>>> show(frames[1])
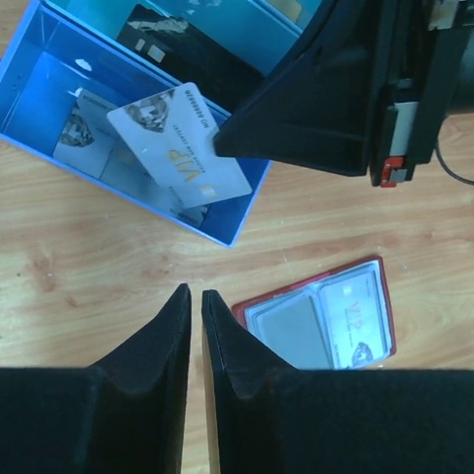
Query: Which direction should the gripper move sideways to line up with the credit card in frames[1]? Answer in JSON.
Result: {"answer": "left"}
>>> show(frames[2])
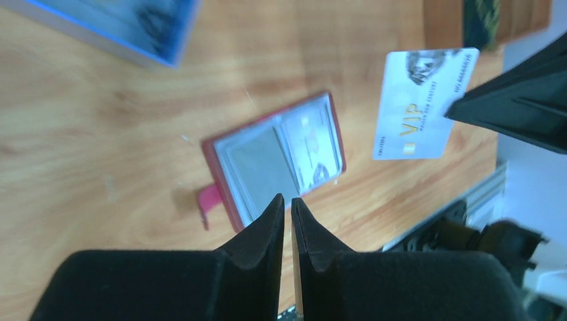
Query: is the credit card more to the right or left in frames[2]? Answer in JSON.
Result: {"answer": "right"}
